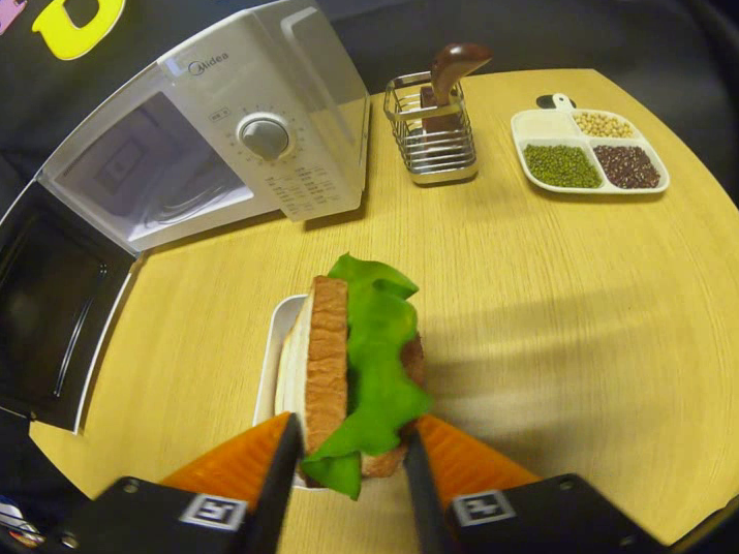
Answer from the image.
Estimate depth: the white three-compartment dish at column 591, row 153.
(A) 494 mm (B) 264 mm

(B) 264 mm

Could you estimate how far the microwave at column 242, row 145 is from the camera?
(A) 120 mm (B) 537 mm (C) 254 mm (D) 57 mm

(C) 254 mm

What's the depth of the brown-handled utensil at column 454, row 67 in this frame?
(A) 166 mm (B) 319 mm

(A) 166 mm

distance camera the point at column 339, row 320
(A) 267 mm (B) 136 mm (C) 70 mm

(B) 136 mm

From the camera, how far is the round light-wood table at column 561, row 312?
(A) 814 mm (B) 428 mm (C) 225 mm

(C) 225 mm

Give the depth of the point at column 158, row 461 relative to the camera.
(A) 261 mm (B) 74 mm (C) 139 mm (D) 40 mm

(A) 261 mm

